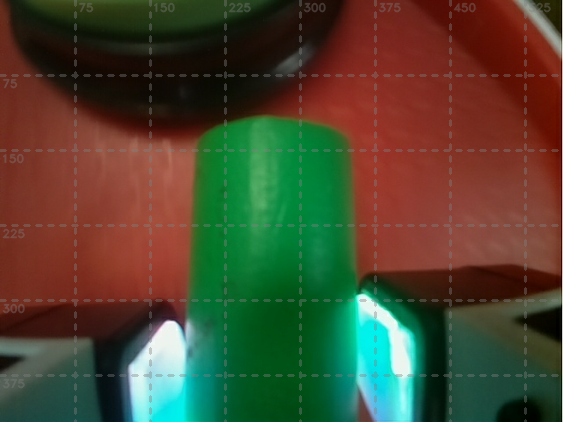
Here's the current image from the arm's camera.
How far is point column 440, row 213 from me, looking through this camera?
Approximately 10 centimetres.
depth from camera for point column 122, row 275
Approximately 9 centimetres.
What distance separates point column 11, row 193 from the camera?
Approximately 9 centimetres.
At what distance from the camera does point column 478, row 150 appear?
Approximately 10 centimetres.
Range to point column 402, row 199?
Approximately 10 centimetres.
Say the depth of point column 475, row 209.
Approximately 10 centimetres.
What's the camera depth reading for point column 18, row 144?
Approximately 9 centimetres.
